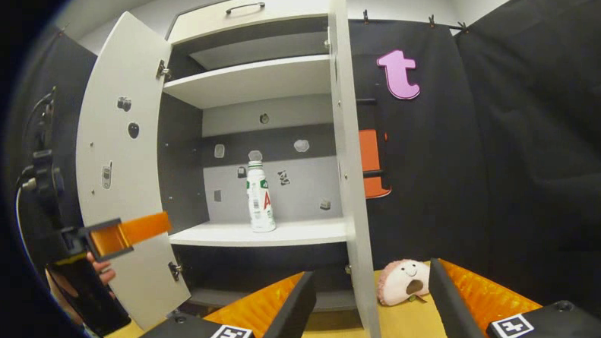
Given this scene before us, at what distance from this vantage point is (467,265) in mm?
895

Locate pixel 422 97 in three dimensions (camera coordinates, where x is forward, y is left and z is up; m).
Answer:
(0.940, -0.525, 0.368)

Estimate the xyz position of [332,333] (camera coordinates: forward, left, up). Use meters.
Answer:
(0.588, -0.056, -0.569)

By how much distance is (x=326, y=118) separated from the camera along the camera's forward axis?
0.81 metres

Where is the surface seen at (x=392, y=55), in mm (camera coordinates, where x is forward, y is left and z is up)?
(955, -394, 601)

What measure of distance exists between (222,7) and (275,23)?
205mm

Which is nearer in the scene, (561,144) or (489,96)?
(561,144)

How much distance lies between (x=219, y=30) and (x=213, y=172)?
544mm

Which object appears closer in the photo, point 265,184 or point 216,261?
point 265,184

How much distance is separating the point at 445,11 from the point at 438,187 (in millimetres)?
1869

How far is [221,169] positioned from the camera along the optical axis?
0.86m

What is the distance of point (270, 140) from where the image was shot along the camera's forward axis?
839 mm

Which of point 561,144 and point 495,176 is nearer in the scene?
point 561,144

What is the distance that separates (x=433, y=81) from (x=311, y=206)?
0.83m

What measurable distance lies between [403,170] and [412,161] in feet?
0.20

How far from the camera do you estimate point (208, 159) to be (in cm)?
86.9

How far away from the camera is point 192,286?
64.2 cm

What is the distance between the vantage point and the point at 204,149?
86.8 cm

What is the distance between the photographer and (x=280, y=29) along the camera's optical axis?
590mm

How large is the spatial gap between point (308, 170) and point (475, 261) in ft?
3.15

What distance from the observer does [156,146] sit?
0.60 metres
